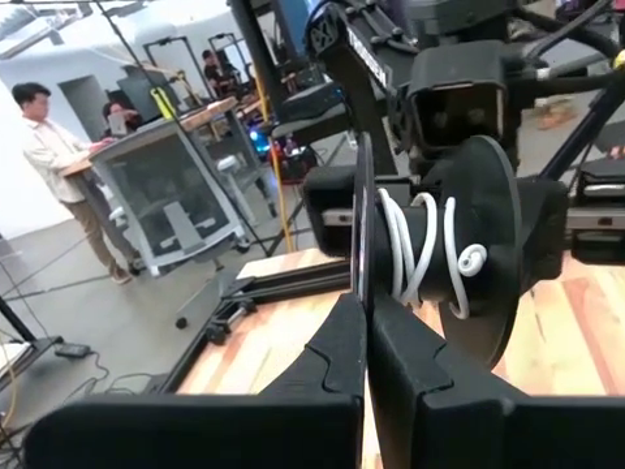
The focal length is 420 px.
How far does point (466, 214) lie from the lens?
132mm

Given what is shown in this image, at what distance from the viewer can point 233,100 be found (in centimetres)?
318.8

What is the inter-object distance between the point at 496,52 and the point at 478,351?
0.16 m

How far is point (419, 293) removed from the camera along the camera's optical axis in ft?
0.43

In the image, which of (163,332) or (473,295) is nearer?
(473,295)

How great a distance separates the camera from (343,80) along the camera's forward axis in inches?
21.86

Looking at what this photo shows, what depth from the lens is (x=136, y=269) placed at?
345.6 cm

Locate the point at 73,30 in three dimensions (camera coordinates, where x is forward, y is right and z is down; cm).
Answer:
(472.7, -263.5, -225.0)

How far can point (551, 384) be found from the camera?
43.1 cm

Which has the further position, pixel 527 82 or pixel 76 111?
pixel 76 111

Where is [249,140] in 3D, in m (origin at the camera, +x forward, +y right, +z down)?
(3.273, -0.483, -0.726)

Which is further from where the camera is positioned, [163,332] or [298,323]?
[163,332]

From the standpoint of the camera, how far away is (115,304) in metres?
3.12

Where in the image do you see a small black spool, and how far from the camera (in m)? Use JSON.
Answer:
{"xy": [443, 246], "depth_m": 0.129}

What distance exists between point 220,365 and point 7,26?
5.46 metres

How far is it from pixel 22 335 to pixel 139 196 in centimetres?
140.7

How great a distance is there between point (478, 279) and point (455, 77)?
4.84 inches

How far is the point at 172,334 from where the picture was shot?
2389mm
